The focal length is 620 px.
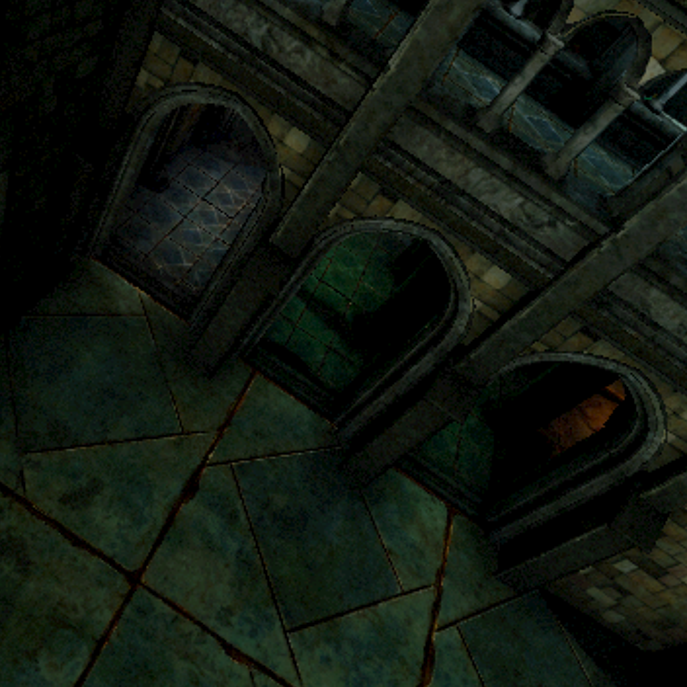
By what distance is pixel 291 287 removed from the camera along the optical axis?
976 cm

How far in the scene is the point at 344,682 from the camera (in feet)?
30.8

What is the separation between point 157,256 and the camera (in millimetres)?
11755

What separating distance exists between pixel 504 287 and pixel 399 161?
2.27 meters

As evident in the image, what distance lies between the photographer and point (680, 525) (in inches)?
404

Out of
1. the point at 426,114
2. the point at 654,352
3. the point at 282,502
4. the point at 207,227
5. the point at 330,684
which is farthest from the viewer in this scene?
the point at 207,227

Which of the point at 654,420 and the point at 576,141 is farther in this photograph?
the point at 654,420

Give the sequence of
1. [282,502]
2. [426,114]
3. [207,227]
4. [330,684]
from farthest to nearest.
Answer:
[207,227] → [282,502] → [330,684] → [426,114]

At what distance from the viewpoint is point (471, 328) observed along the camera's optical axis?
9.19 m

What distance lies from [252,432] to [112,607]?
3.36 metres

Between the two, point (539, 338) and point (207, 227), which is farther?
point (207, 227)

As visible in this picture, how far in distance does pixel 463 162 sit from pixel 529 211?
1.00 metres

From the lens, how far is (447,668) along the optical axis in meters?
10.4

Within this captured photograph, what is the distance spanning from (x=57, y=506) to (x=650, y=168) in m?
8.52

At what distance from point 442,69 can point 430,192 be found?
4161 mm

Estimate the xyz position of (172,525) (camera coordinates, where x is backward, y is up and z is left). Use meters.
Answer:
(-9.12, -2.47, 2.45)

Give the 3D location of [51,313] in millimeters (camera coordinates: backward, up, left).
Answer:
(-9718, 516, 4743)

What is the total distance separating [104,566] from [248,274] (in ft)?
13.8

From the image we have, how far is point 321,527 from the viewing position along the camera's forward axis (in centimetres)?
1043

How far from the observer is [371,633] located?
998cm

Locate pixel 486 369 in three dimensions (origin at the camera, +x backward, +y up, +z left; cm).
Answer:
(-921, -27, -195)

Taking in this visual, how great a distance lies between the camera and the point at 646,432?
961 centimetres
